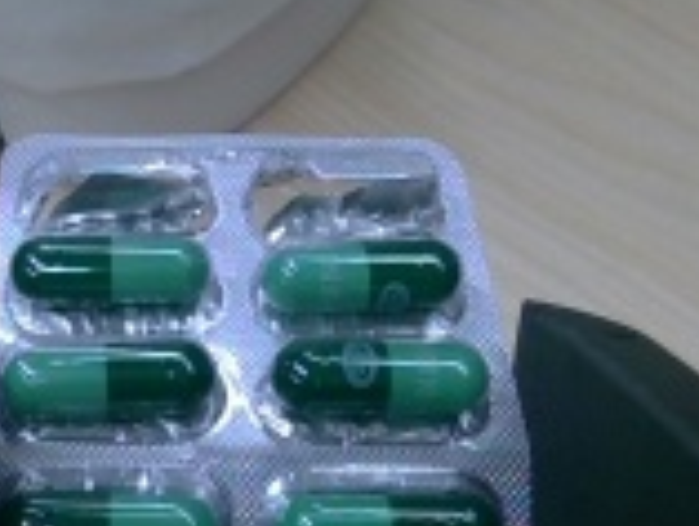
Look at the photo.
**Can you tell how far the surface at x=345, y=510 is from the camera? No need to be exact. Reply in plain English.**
The photo places the surface at x=345, y=510 at a depth of 0.08m.

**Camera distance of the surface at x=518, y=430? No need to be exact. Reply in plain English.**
Looking through the camera, the surface at x=518, y=430 is about 0.09m away.

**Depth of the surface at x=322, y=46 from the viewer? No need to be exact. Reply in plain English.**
The surface at x=322, y=46 has a depth from the camera of 0.33m.

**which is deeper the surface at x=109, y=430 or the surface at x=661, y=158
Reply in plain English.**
In this photo, of the surface at x=109, y=430 and the surface at x=661, y=158, the more distant one is the surface at x=661, y=158.

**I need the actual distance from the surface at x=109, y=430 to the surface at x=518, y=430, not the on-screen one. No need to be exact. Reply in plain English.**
Straight-line distance, the surface at x=109, y=430 to the surface at x=518, y=430: 0.04m.

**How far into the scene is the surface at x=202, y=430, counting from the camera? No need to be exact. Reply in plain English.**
The depth of the surface at x=202, y=430 is 0.08m.

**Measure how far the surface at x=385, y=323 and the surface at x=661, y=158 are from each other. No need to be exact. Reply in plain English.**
In the real scene, the surface at x=385, y=323 and the surface at x=661, y=158 are separated by 0.25m, point to point.

